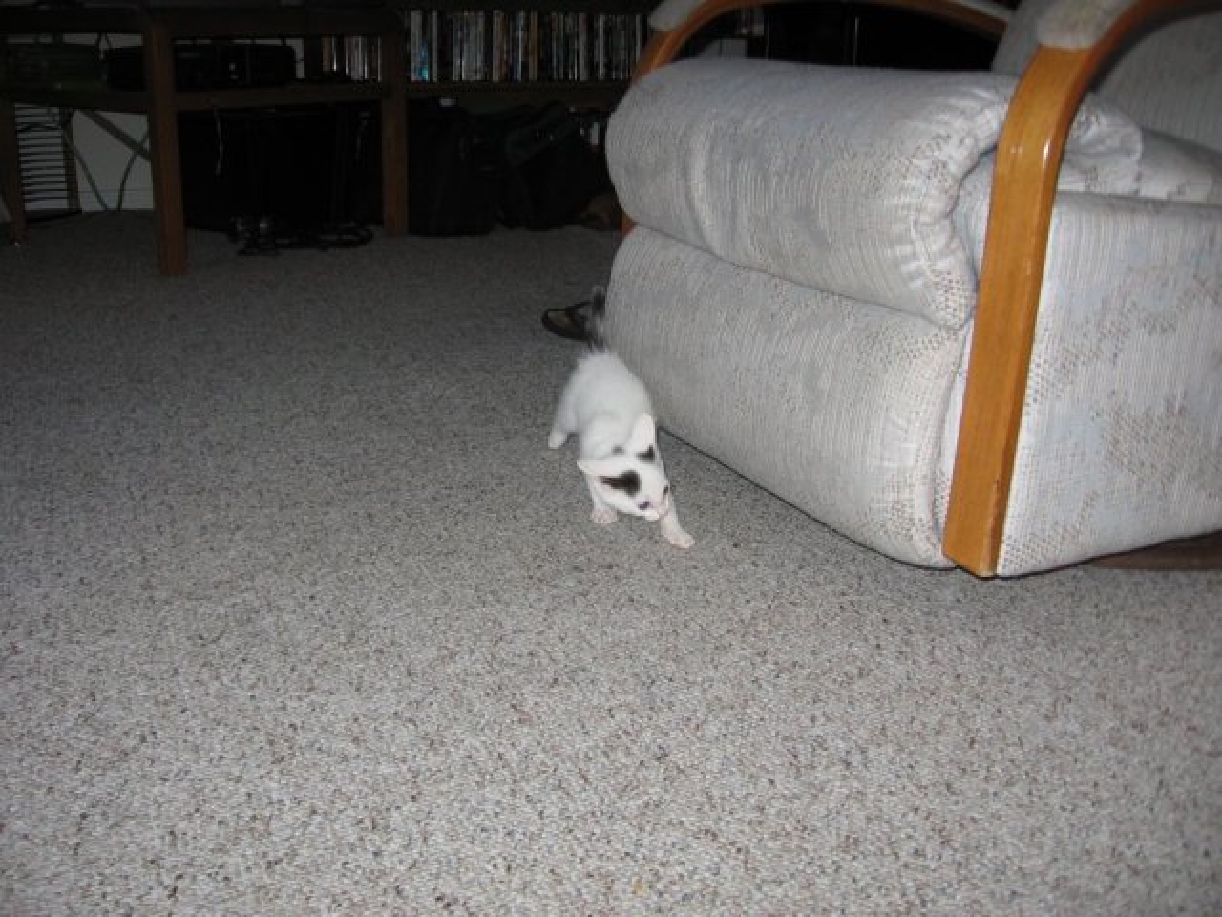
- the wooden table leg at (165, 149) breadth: 0.06 m
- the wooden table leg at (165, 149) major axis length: 0.53 m
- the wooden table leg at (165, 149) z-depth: 3.61 m
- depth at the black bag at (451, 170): 4.11 m
